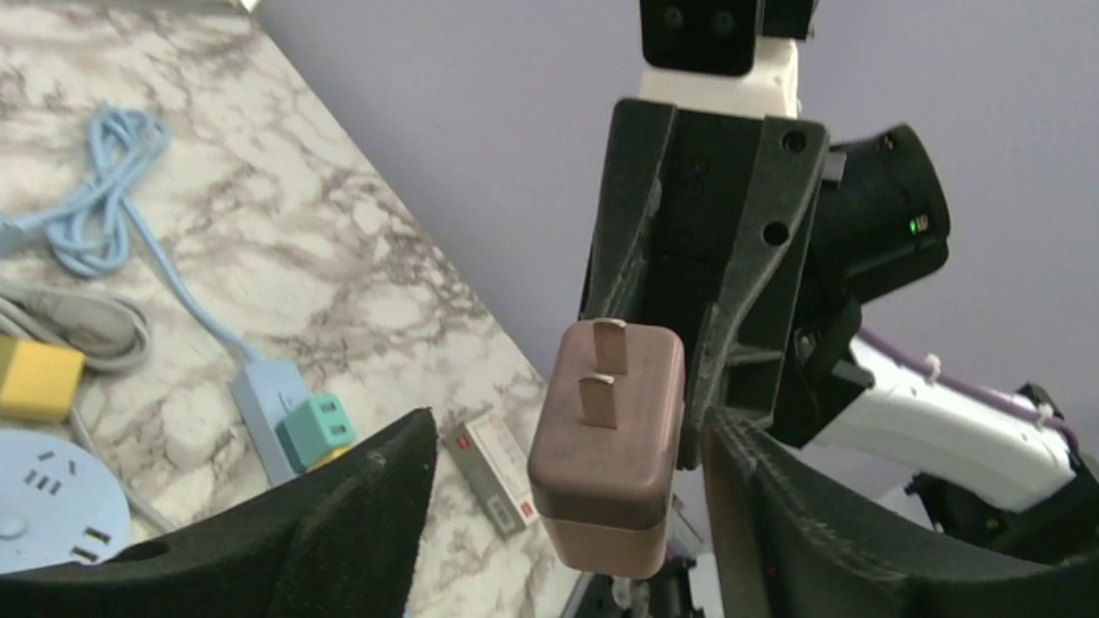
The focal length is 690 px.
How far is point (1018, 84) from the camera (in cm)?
63.8
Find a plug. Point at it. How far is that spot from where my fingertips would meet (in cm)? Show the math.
Where the fingertips would meet: pixel (568, 421), depth ≈ 14.9 cm
Plug: pixel (607, 434), depth ≈ 13.1 cm
Forward = object depth - fingertip depth = 13.1 - 14.9 = -1.8 cm
Right of the fingertips ≈ 0.8 cm
Down from the fingertips ≈ 0.0 cm
Distance = √(forward² + right² + down²) = √((-1.8)² + 0.8² + 0.0²) = 2.0 cm
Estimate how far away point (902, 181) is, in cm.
29.5
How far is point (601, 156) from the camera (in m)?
0.781
